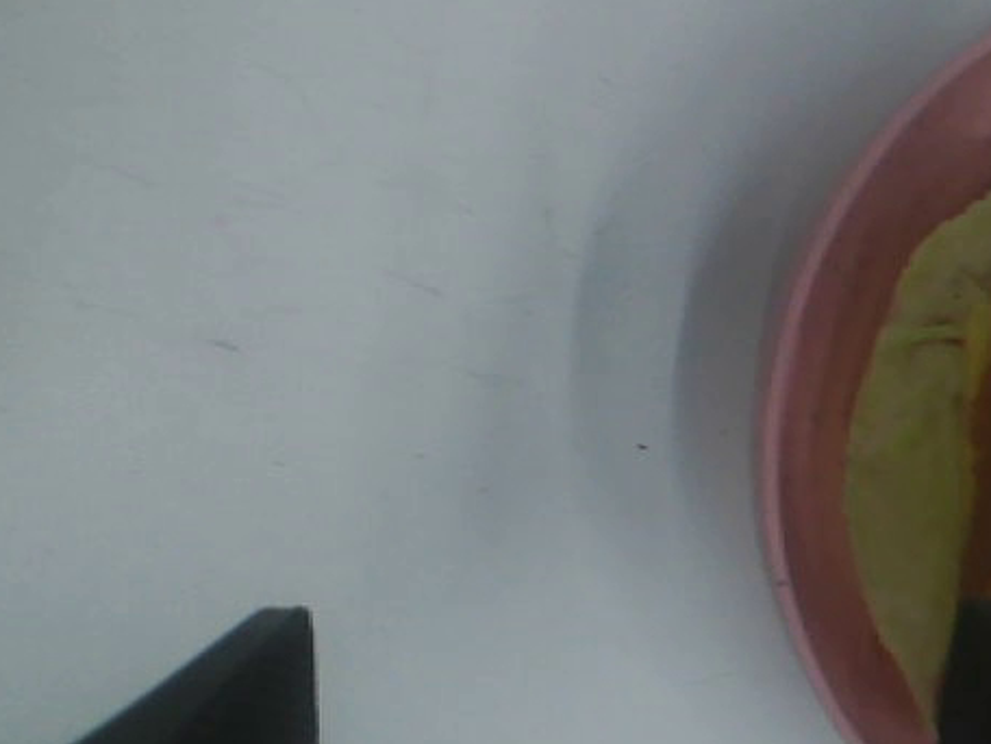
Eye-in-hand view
The approach depth from the fingertips to the pink plate located at (807, 466) is about 12.5 cm.
Measured sideways from the fingers, the position of the pink plate located at (807, 466) is 4.3 cm right.
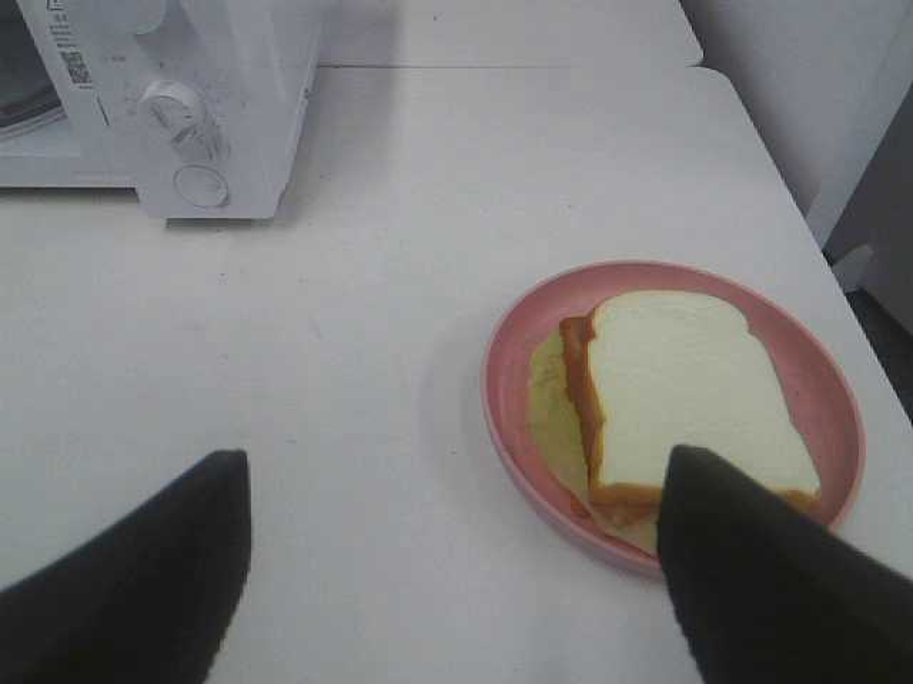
The approach depth from the fingertips to the round pink plate located at (517, 381) is about 27.5 cm.
Measured sideways from the fingers, the position of the round pink plate located at (517, 381) is 4.2 cm right.
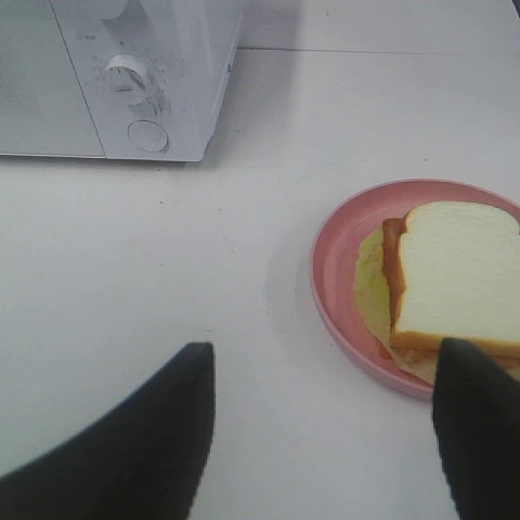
The approach depth from the fingertips to the round pink plate located at (334, 284) is about 28.6 cm.
Measured sideways from the fingers, the position of the round pink plate located at (334, 284) is 1.3 cm right.
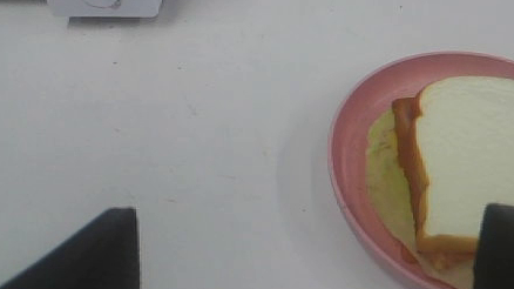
The approach depth from the fingertips to the round pink plate located at (345, 132) is about 28.5 cm.
Measured sideways from the fingers, the position of the sandwich located at (496, 161) is 12.3 cm right.
